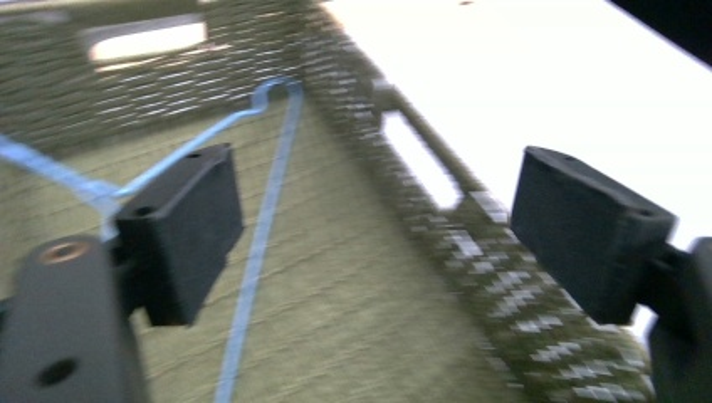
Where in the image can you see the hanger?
[257,227]

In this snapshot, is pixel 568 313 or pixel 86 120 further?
pixel 86 120

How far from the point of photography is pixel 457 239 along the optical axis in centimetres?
25.0

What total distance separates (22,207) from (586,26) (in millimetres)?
782

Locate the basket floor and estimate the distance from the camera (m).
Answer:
[353, 334], 0.256 m

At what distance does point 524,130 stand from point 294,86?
0.876 ft

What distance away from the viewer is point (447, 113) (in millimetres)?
415

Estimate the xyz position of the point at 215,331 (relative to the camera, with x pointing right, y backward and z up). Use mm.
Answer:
(-93, -241, -86)

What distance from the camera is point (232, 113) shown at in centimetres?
35.7

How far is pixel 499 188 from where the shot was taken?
14.32 inches

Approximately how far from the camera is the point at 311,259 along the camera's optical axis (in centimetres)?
28.4

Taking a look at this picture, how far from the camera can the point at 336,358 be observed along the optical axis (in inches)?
9.66

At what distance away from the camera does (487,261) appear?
0.23 metres

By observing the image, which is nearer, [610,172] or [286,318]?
[286,318]

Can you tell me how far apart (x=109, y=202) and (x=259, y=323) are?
0.15 metres

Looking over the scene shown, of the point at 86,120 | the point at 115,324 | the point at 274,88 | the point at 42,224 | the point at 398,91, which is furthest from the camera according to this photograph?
the point at 274,88

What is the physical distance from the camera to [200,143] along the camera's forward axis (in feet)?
1.08

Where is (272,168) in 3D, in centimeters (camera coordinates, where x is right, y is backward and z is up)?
(-7.5, -32.7, 3.0)

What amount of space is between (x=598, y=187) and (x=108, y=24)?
1.118 ft
